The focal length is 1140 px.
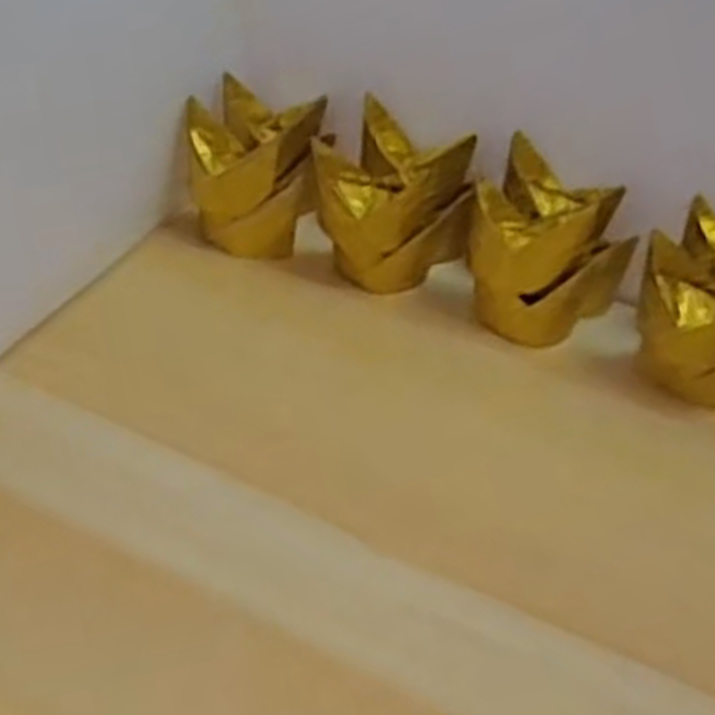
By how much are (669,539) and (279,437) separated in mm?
152

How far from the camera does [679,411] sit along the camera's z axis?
0.499 metres

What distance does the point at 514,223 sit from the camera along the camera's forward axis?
1.720ft

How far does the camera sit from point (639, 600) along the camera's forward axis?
427mm

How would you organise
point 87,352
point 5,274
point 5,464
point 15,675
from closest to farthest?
1. point 15,675
2. point 5,464
3. point 87,352
4. point 5,274

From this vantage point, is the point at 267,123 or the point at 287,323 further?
the point at 267,123

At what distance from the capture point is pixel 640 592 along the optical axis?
0.430 meters

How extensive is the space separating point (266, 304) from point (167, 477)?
12.1 cm

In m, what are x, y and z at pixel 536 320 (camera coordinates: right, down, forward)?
(0.079, -0.017, 0.513)

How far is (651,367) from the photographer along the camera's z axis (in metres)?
0.506

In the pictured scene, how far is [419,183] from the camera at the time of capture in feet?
1.709

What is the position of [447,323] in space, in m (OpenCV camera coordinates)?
(0.040, -0.016, 0.526)

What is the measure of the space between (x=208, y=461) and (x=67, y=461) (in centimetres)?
5.4

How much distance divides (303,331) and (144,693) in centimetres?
19.6

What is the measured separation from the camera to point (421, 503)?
0.441m

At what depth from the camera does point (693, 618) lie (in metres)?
0.425

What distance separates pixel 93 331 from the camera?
1.635 feet

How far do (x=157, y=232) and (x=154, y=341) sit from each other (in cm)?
9.8

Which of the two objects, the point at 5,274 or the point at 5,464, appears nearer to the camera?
the point at 5,464

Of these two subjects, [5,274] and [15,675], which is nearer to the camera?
[15,675]

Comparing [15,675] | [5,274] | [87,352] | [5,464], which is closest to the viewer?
[15,675]

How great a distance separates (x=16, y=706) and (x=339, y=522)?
136 millimetres

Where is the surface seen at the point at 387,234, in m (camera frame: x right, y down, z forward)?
(0.014, -0.057, 0.523)
